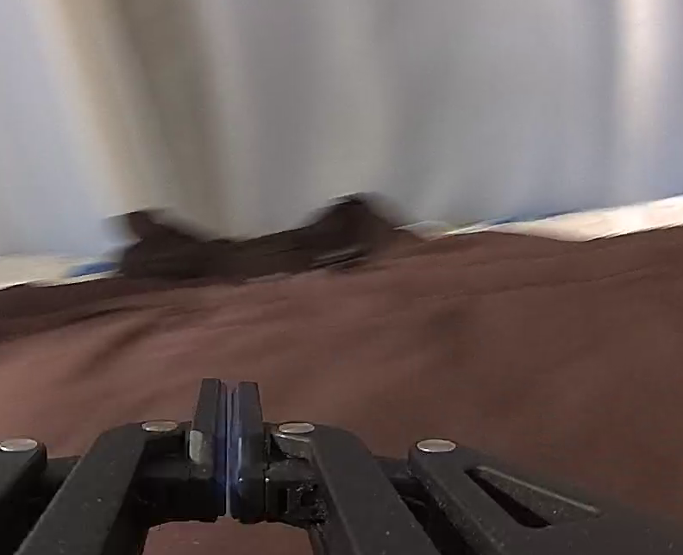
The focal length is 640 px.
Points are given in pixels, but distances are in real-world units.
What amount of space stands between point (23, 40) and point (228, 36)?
190 mm

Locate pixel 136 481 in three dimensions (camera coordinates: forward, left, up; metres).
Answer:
(0.081, 0.027, -0.028)

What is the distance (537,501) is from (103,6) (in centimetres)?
52.6

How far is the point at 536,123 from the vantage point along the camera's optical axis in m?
0.553

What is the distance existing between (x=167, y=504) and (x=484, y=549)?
47mm

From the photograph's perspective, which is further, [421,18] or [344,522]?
[421,18]

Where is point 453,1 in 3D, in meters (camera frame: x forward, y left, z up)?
(0.500, -0.100, 0.228)

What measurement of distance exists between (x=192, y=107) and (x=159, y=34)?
2.86 inches

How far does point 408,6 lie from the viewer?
1.654 ft

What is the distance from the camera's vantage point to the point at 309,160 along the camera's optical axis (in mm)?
581

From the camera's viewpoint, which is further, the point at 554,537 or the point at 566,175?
the point at 566,175

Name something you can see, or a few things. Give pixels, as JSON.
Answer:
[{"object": "brown garment", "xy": [392, 335]}]

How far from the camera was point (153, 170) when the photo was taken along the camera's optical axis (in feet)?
1.842

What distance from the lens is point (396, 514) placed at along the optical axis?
0.073 metres

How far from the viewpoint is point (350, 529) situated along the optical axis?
0.226 ft

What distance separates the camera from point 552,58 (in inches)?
20.45

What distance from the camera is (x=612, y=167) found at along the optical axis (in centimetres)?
56.9

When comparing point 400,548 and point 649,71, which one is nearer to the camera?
point 400,548
